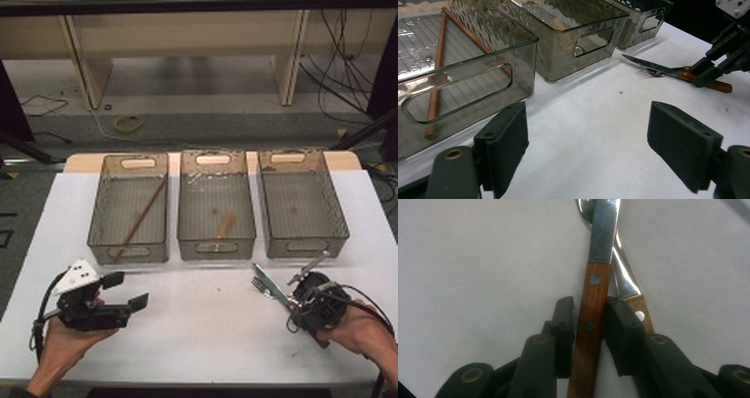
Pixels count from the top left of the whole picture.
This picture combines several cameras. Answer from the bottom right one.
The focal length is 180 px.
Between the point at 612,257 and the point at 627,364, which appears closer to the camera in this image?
the point at 627,364

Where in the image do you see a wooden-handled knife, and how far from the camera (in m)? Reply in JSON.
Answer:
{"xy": [601, 232], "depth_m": 0.087}

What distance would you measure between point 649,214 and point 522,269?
85mm

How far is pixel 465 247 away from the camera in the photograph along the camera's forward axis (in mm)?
113

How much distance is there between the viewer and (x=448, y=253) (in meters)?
0.11

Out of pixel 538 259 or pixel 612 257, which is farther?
pixel 538 259

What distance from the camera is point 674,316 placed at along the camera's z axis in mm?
109

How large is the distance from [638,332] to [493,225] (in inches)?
4.12

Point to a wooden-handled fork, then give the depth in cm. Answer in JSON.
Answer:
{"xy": [624, 277], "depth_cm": 9.0}

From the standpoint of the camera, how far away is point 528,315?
111 mm

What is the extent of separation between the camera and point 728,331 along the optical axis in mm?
108

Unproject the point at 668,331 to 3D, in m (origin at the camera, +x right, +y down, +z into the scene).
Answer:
(0.057, 0.020, 0.109)

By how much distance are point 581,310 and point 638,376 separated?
0.04 m

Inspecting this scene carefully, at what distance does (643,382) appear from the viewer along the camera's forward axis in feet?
0.21

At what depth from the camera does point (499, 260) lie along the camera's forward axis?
0.368 feet

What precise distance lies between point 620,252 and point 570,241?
0.03m

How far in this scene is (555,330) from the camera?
68 mm

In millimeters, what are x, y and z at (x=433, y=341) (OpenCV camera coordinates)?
(-88, 27, 113)

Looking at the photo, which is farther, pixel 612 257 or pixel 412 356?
pixel 412 356
